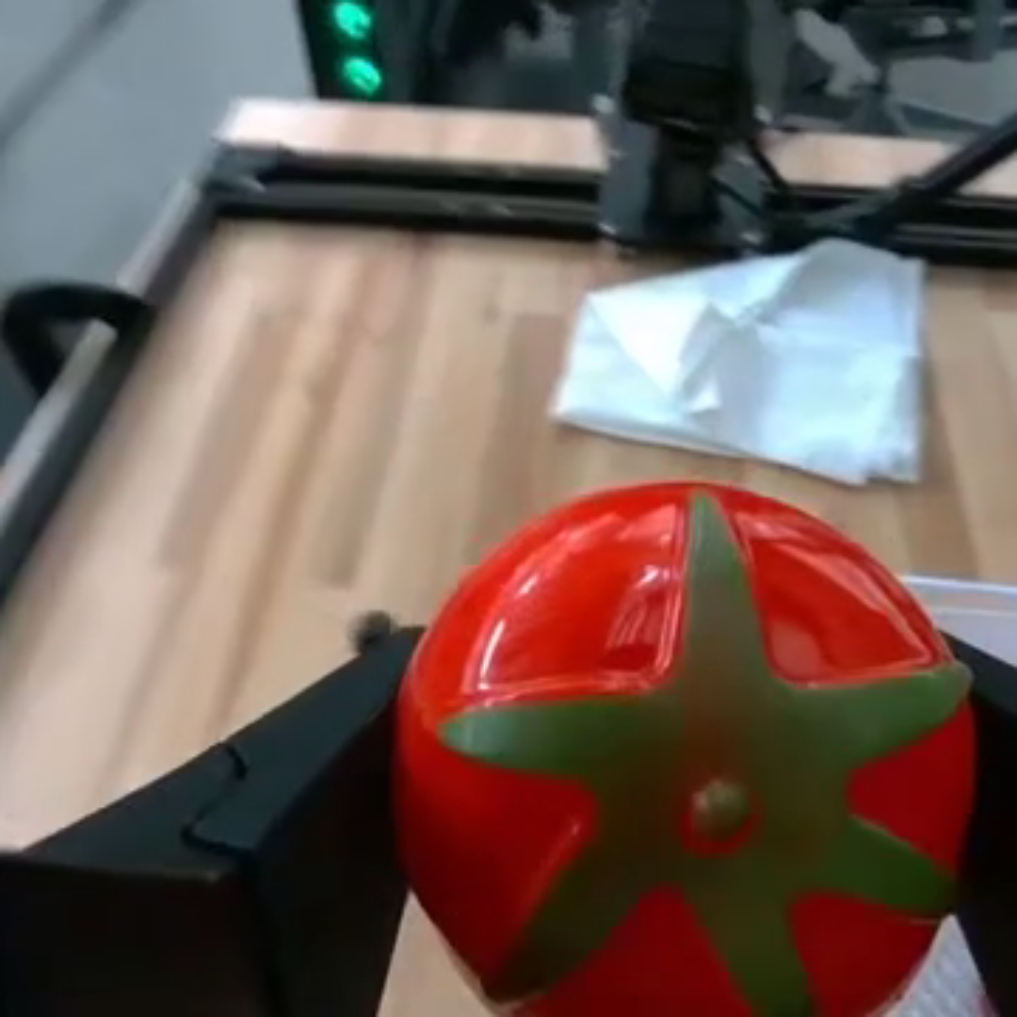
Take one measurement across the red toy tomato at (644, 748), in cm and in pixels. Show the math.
Real size ≈ 5.1 cm
Edge pixels: (396, 748), (976, 748)
Size in the image = 976 - 396 = 580 px
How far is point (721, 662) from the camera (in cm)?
7.4
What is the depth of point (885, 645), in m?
0.080
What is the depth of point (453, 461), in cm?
56.8
